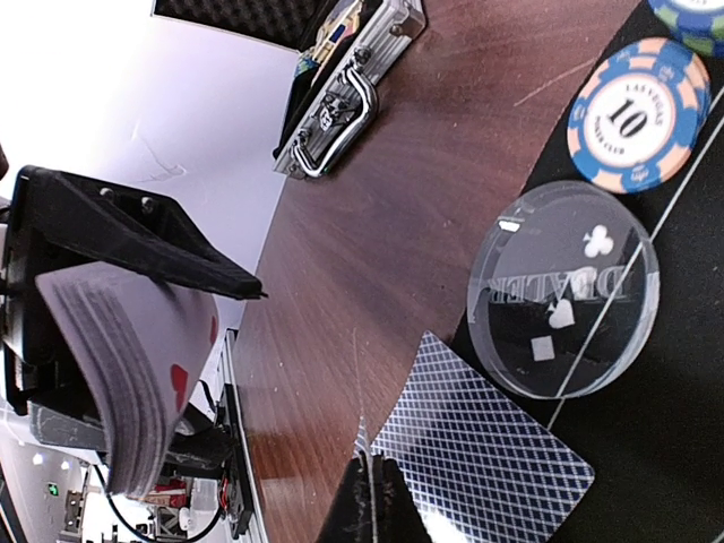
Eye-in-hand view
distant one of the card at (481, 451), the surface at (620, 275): the card at (481, 451)
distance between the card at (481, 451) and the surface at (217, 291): 3.7 inches
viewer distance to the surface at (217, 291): 4.1 inches
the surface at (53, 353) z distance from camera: 4.3 inches
